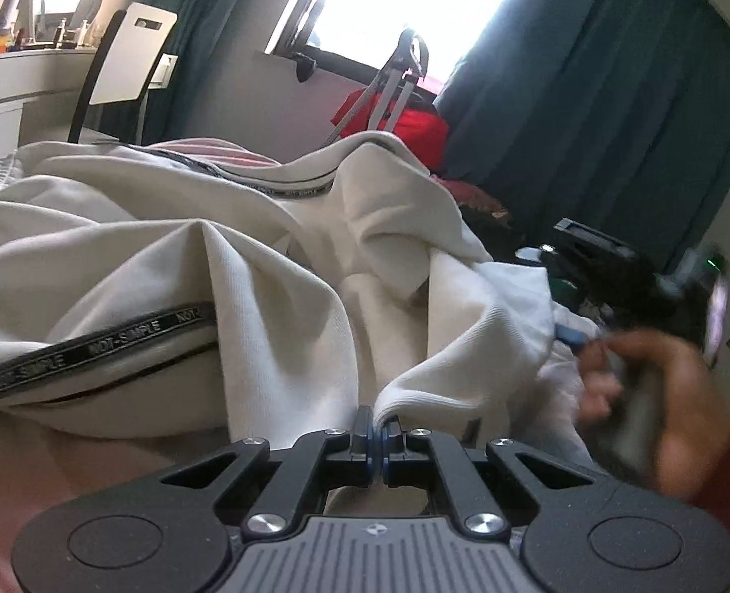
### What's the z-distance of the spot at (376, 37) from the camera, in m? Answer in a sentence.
The distance from the camera to the spot at (376, 37) is 1.458m.

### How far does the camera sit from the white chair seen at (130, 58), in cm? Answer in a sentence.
The distance between the lens and the white chair seen at (130, 58) is 87.6cm.

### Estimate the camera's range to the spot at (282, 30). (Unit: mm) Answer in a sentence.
The estimated depth of the spot at (282, 30) from the camera is 1433mm.

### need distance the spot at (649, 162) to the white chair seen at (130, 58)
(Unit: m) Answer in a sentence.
The real-world distance between the spot at (649, 162) and the white chair seen at (130, 58) is approximately 2.200m.

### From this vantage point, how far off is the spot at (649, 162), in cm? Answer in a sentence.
From the viewpoint of this photo, the spot at (649, 162) is 130.7cm away.

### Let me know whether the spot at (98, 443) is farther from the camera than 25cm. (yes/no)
no

